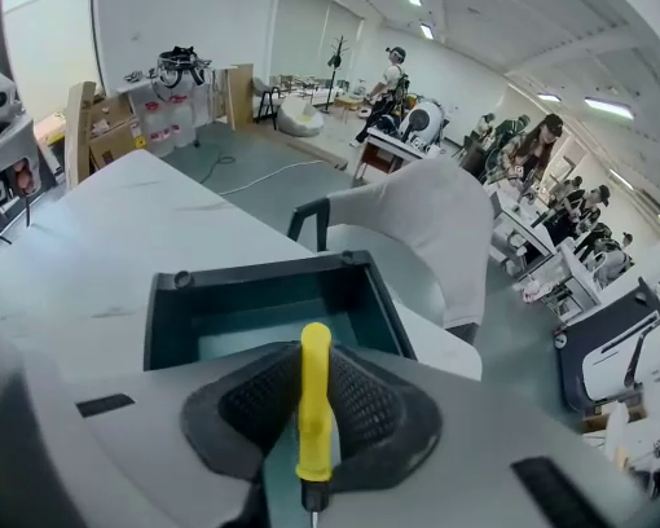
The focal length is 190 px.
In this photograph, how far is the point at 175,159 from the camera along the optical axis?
140.2 centimetres

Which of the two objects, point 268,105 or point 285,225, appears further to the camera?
point 268,105

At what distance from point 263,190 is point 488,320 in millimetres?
2079

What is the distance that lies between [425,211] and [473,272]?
0.204m

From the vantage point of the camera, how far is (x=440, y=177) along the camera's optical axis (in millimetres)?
444

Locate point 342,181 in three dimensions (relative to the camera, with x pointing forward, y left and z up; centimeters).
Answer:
(170.4, -11.9, 75.6)

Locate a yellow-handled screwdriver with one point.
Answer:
(312, 405)

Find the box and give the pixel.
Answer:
(256, 303)

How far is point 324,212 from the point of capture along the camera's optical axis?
0.515m

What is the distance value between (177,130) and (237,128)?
0.915 meters

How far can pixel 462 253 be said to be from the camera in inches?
17.51

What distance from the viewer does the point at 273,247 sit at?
21.7 centimetres

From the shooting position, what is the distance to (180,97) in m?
1.169

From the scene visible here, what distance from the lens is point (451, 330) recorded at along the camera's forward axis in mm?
420

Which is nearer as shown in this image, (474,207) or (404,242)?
(474,207)

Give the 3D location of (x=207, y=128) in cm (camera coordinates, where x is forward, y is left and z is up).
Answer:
(180.8, 149.1, 164.1)

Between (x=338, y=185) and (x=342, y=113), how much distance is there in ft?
11.722

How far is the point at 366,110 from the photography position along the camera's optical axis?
4.047 meters

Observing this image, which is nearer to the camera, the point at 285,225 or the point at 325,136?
the point at 285,225
